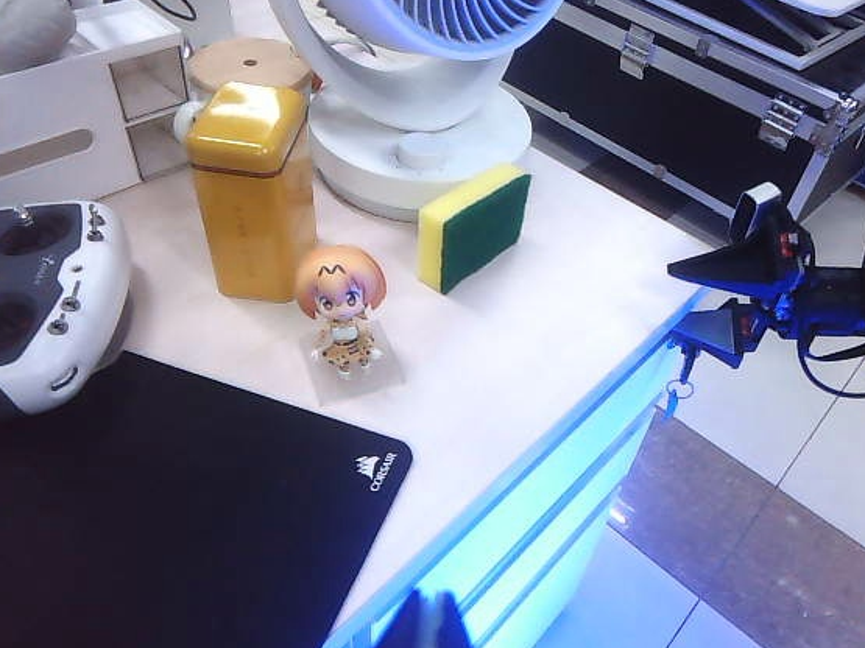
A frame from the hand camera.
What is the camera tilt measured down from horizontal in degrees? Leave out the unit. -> 46
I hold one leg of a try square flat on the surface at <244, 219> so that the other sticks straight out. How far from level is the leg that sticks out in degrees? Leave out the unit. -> 1
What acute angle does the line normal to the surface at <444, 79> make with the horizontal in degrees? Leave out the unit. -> 59
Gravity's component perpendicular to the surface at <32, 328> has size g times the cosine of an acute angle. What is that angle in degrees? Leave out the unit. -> 9
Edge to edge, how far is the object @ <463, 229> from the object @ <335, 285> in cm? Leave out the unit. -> 7.9
